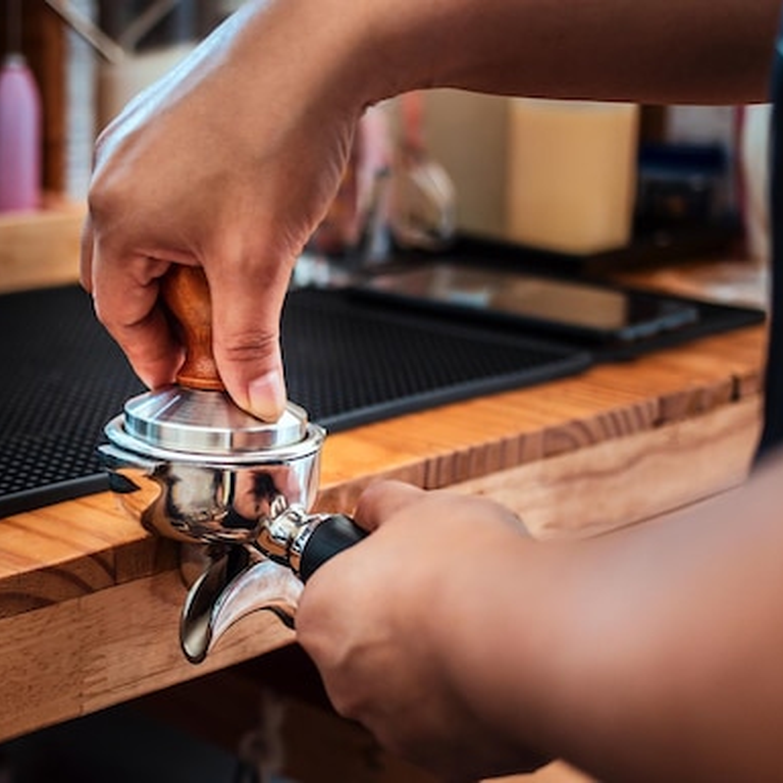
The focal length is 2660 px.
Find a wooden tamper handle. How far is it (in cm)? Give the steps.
Pixel: (192, 325)
Edges: (180, 264), (204, 390)
Apparent size = √((204 - 180)² + (390 - 264)²) = 128 px
Physical size ≈ 4.2 cm
Distance = focal length × physical size / apparent size = 2660 × 4.2 / 128 = 87.3 cm
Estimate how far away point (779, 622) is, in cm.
64.3
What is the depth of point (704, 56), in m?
0.902
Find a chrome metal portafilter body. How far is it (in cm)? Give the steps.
Pixel: (209, 463)
Edges: (102, 455), (317, 472)
Apparent size = √((317 - 102)² + (472 - 455)²) = 216 px
Physical size ≈ 6.8 cm
Distance = focal length × physical size / apparent size = 2660 × 6.8 / 216 = 83.7 cm
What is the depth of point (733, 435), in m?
1.164
